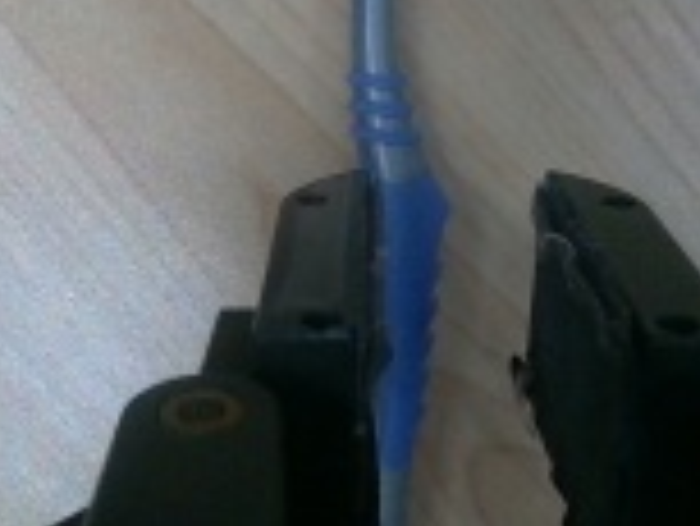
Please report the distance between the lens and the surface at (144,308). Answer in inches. 5.3 inches
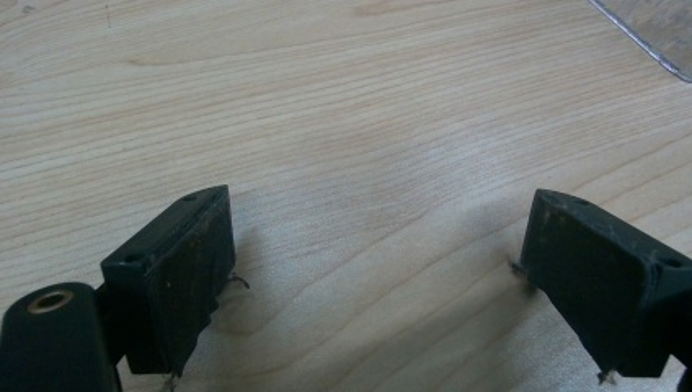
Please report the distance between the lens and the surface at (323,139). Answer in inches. 4.6 inches
